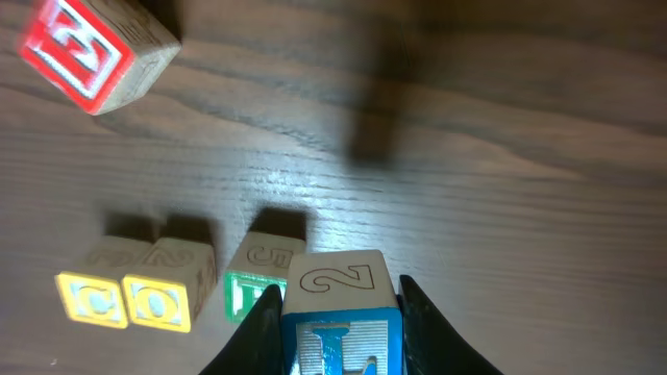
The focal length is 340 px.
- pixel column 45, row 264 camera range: 19 centimeters
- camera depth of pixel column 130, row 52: 10 centimeters
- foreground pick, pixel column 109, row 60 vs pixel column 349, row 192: Pixel column 109, row 60
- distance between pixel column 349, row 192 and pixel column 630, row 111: 11 centimeters
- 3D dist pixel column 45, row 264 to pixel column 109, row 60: 15 centimeters
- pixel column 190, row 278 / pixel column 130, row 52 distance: 10 centimeters
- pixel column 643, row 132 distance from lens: 13 centimeters
